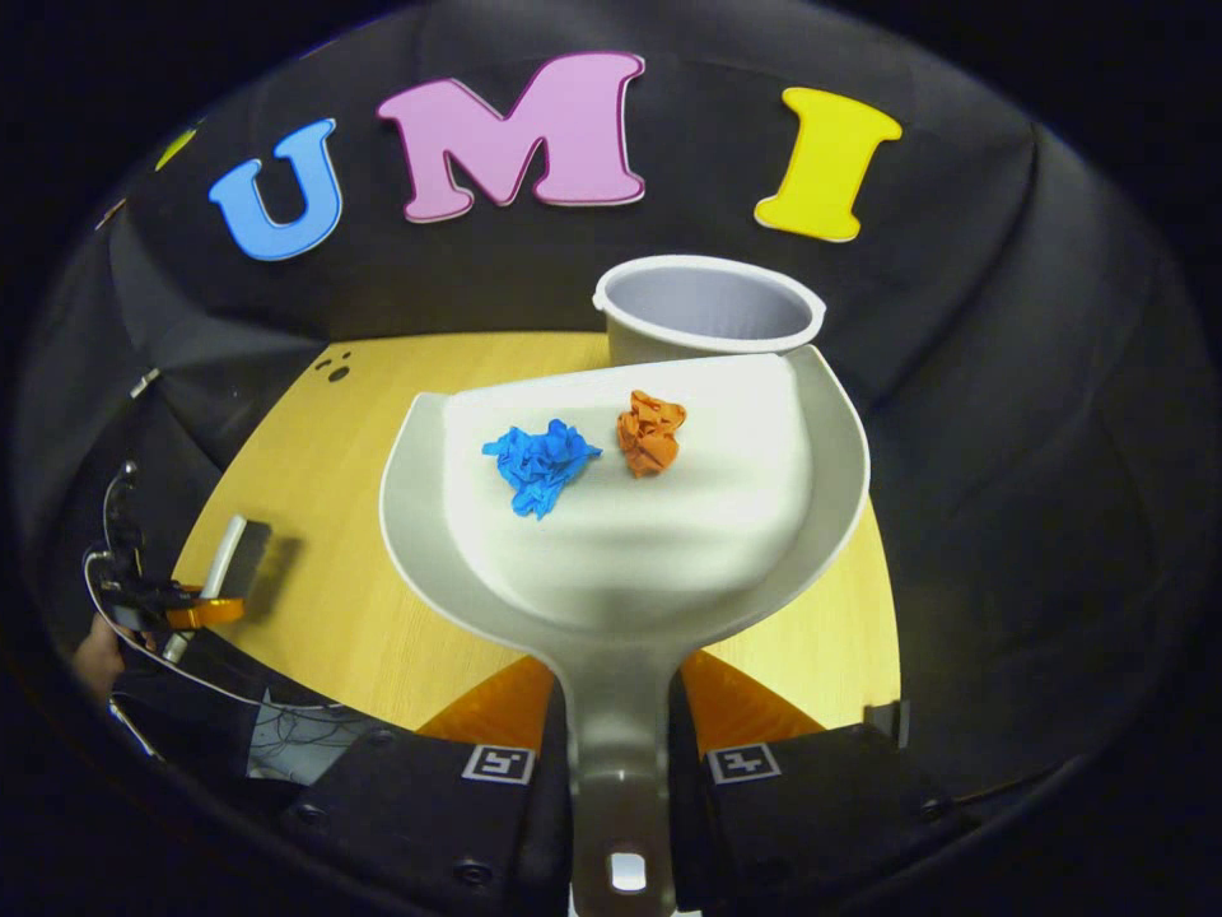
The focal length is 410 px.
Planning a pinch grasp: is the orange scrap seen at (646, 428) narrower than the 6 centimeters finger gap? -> yep
